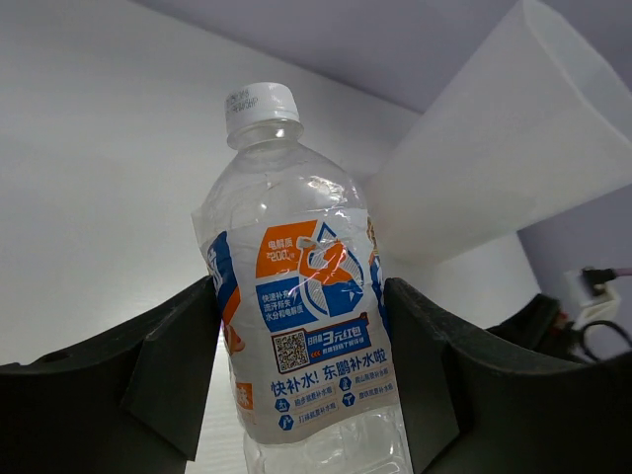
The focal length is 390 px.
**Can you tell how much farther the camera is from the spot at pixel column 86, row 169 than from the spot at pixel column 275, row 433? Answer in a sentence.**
In this image, the spot at pixel column 86, row 169 is behind the spot at pixel column 275, row 433 by roughly 24.7 centimetres.

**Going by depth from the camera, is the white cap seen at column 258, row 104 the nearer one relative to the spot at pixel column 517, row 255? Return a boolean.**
true

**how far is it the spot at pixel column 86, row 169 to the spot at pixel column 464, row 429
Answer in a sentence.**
Going straight from the spot at pixel column 86, row 169 to the spot at pixel column 464, row 429 covers 40.0 centimetres.

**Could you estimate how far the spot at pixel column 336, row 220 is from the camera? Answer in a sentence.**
From the viewpoint of this photo, the spot at pixel column 336, row 220 is 12.9 centimetres away.

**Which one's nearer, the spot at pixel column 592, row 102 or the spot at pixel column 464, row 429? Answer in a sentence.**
Looking at the spot at pixel column 592, row 102 and the spot at pixel column 464, row 429, the camera sits closer to the spot at pixel column 464, row 429.

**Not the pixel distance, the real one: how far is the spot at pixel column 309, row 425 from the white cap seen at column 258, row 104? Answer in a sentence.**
The actual distance between the spot at pixel column 309, row 425 and the white cap seen at column 258, row 104 is close to 11.5 centimetres.

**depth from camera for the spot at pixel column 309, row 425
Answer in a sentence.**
The scene depth at the spot at pixel column 309, row 425 is 11.9 centimetres.

